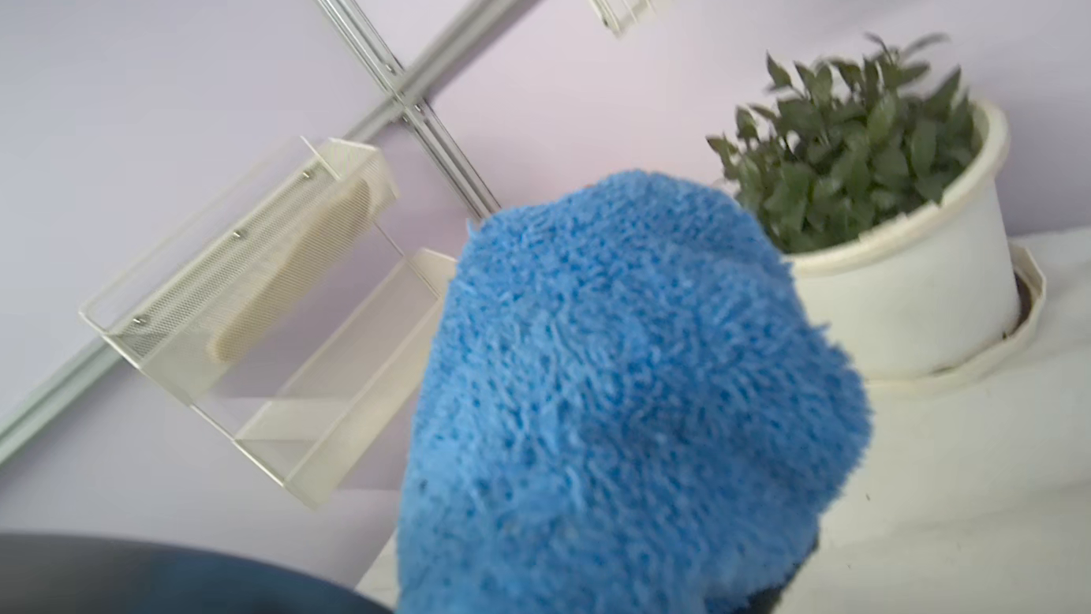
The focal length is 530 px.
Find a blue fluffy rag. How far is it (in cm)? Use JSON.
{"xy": [592, 457], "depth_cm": 5.7}
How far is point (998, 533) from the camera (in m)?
0.301
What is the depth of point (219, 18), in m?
0.654
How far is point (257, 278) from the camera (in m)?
0.543
